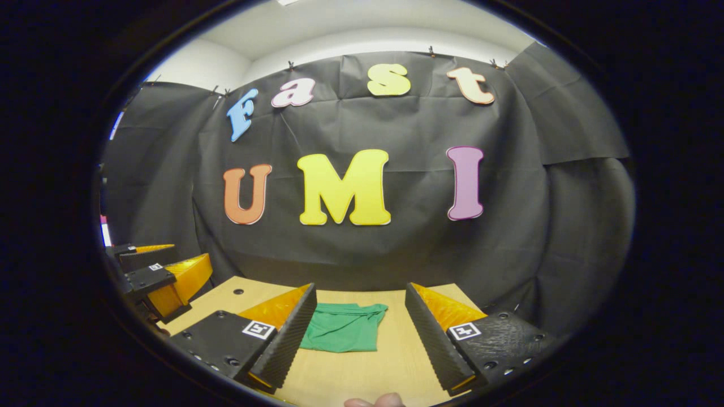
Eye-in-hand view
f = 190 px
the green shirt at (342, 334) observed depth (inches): 16.7
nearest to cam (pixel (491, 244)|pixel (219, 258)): pixel (491, 244)
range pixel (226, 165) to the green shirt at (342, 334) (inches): 38.4
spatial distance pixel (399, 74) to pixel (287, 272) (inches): 46.8
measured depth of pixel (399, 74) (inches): 25.7
